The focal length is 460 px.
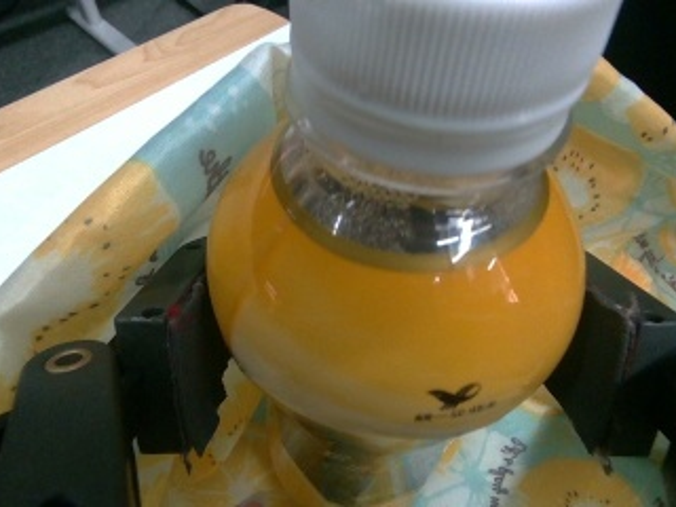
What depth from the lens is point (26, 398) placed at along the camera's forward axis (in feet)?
0.195

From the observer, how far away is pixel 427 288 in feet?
0.204

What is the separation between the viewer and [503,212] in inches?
2.45

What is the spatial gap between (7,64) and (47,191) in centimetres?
148.6

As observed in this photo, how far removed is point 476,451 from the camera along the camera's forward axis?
6.62 inches

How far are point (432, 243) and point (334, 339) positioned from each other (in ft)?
0.062

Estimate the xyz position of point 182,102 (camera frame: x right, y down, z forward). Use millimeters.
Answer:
(-97, -95, 286)

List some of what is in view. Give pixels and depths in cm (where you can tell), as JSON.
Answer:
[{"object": "orange juice bottle", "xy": [396, 317], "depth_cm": 6.3}, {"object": "yellow-and-blue fruit-print cloth bag", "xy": [100, 243]}]

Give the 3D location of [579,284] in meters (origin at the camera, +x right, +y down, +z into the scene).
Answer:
(0.038, 0.005, 0.072)

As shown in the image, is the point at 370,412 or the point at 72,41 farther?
the point at 72,41

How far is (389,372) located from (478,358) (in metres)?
0.013

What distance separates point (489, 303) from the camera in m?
0.063

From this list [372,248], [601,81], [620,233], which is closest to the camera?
[372,248]

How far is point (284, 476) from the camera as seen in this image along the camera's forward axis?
0.149 metres

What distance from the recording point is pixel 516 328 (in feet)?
0.213

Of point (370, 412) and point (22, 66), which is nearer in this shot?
point (370, 412)

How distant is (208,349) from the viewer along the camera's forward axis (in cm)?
8.3

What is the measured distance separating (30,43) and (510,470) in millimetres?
1777
